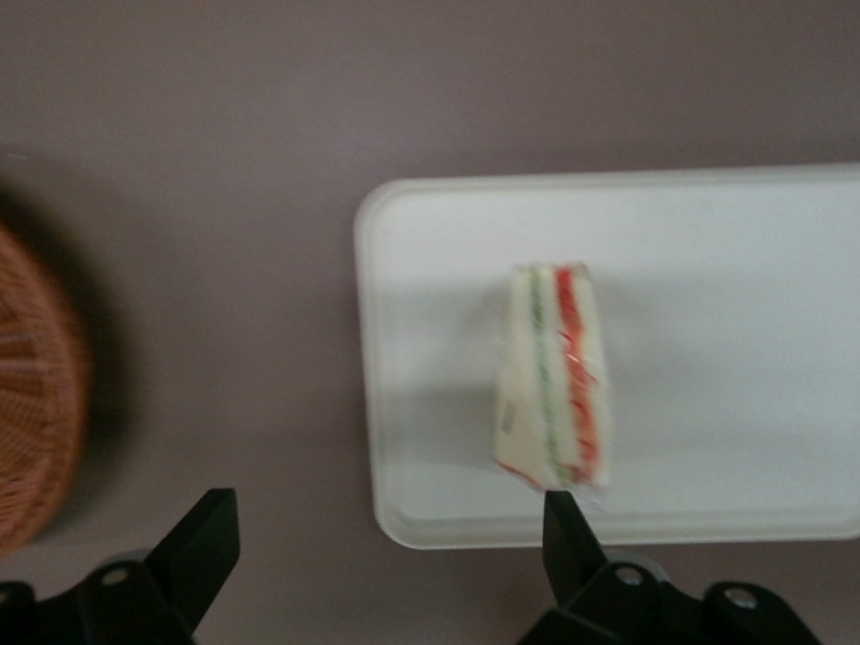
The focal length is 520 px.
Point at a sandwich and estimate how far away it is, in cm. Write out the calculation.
Position in the image: (555, 383)
Opposite edges: (497, 376), (608, 376)
Size in the image = 608 - 497 = 111 px
Actual size ≈ 6.9 cm
Distance from the camera = focal length · actual size / size in the image = 520 · 6.9 / 111 = 32.3 cm
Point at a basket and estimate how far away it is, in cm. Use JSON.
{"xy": [32, 403], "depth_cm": 36.3}
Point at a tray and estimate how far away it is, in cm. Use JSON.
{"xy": [727, 269], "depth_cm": 35.1}
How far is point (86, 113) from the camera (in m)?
0.335
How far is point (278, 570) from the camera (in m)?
0.411
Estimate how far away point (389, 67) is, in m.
0.326
